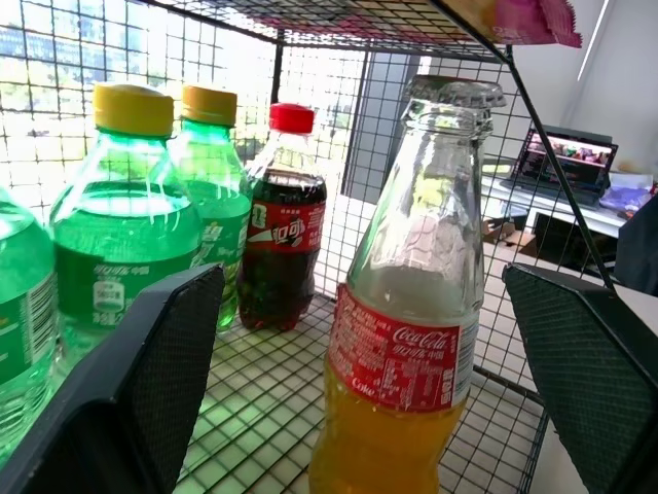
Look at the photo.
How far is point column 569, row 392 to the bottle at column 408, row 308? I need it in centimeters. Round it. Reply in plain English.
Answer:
Point column 569, row 392 and the bottle at column 408, row 308 are 7 cm apart.
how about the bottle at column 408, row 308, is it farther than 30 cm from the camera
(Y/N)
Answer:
N
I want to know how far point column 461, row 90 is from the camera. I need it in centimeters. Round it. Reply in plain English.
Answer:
The estimated depth of point column 461, row 90 from the camera is 13 cm.
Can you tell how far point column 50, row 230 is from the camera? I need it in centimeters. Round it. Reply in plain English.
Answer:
The z-distance from the camera to point column 50, row 230 is 17 cm.
